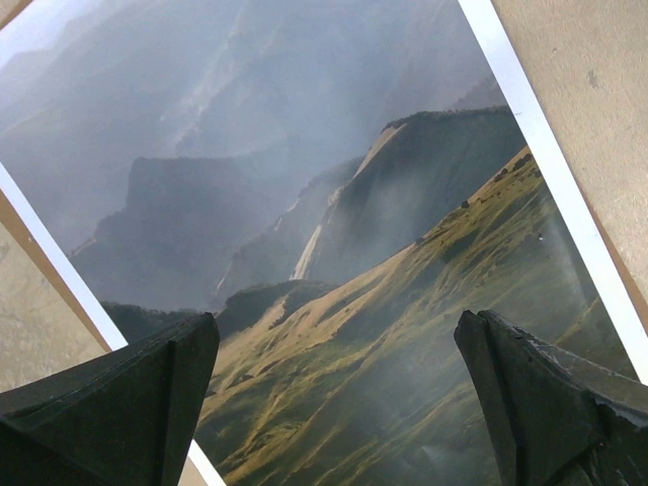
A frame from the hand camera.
Can you tell how far the spot at (597, 254) is from the camera?
a: 11.5 centimeters
b: 20.4 centimeters
c: 6.5 centimeters
d: 3.7 centimeters
Answer:
b
ok so the spot at (561, 280) and the spot at (275, 411), which one is further away from the camera in this shot
a: the spot at (275, 411)
b: the spot at (561, 280)
Answer:
a
From the camera, how far is the spot at (8, 433)?
a: 6.5 centimeters
b: 3.3 centimeters
Answer:
a
What distance is the spot at (160, 463) from the camera at?
a: 5.3 centimeters
b: 11.0 centimeters
Answer:
b
Please tell me the depth of the spot at (333, 286) as seen from the camera.
a: 12.0 centimeters
b: 25.0 centimeters
Answer:
b
Estimate depth: the spot at (559, 457).
a: 8.0 centimeters
b: 3.7 centimeters
Answer:
a
